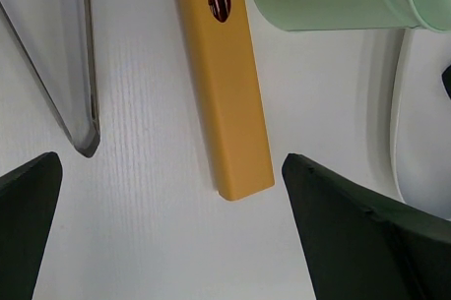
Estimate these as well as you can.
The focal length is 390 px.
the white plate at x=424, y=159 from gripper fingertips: 41.5 cm.
